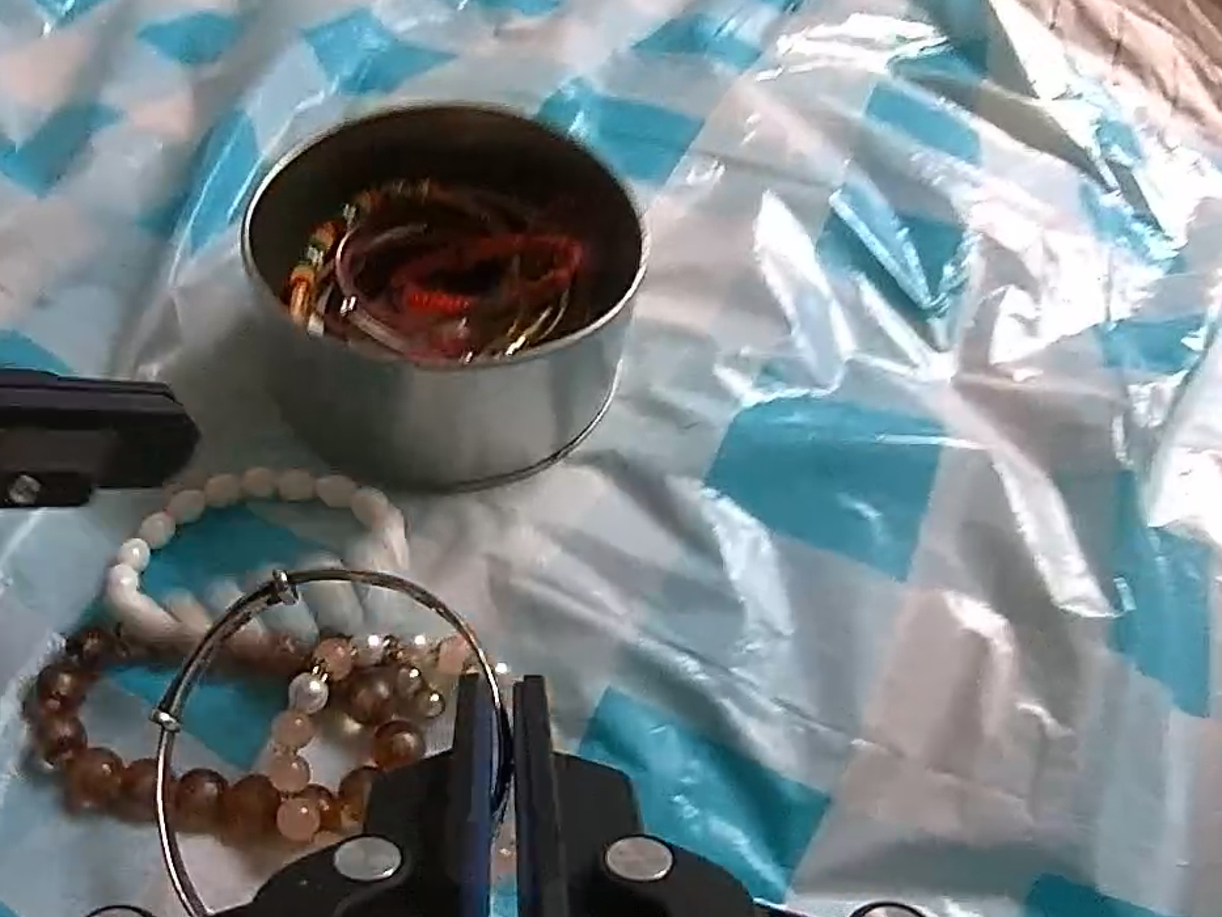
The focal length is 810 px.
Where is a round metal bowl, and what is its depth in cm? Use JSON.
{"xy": [377, 415], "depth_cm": 17.7}
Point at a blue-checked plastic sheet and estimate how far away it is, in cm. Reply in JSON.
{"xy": [1024, 545], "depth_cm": 17.4}
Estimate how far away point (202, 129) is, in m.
0.263
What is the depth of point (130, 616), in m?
0.163
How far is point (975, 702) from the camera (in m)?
0.157
